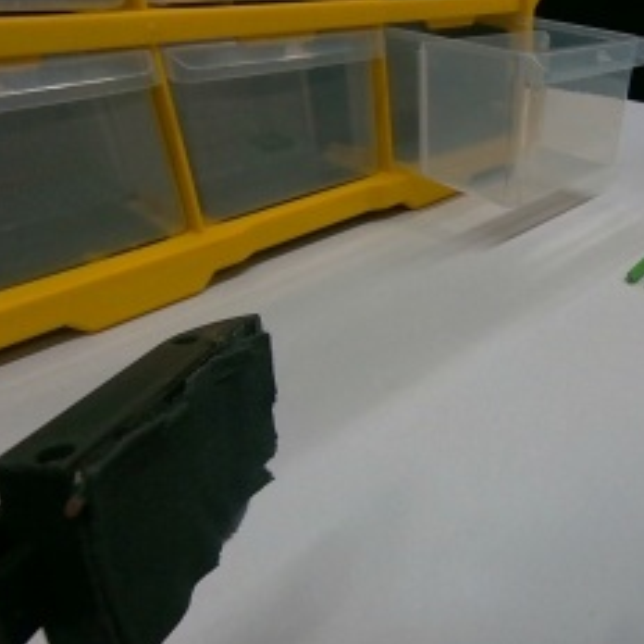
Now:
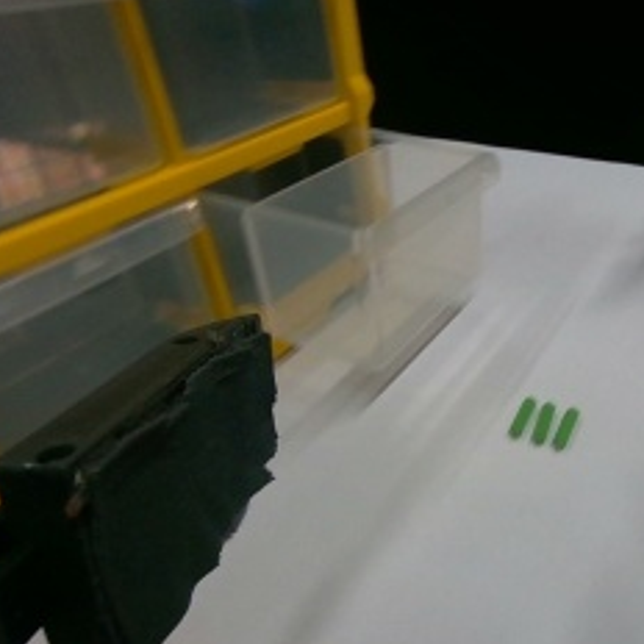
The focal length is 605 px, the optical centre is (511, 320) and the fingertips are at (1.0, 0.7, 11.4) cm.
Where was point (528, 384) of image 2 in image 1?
out of view
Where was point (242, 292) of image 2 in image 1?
[405, 146]
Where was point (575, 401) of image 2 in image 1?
out of view
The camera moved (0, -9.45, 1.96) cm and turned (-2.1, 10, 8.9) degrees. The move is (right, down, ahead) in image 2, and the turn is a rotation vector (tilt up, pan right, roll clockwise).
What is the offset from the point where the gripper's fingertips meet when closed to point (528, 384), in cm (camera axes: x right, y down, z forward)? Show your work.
Match in image 1: out of view, so can't triangulate
Depth by eye: about 33.3 cm
Right of the camera = (x - centre x) * depth / focal length = (528 - 511) * 33.3 / 605 = 0.9 cm
Down from the camera = (y - centre y) * depth / focal length = (384 - 320) * 33.3 / 605 = 3.5 cm
From the fingertips = (right, down, depth) - fingertips = (0.9, 3.5, 33.3) - (1.0, 0.7, 11.4) = (-0.1, 2.8, 21.9) cm
Is that point where the fingertips would close? no
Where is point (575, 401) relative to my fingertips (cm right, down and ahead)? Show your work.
Match in image 1: out of view, so can't triangulate
Depth by eye: about 32.2 cm
Right of the camera = (x - centre x) * depth / focal length = (575 - 511) * 32.2 / 605 = 3.4 cm
Down from the camera = (y - centre y) * depth / focal length = (401 - 320) * 32.2 / 605 = 4.3 cm
From the fingertips = (right, down, depth) - fingertips = (3.4, 4.3, 32.2) - (1.0, 0.7, 11.4) = (2.4, 3.6, 20.8) cm
Is that point where the fingertips would close? no
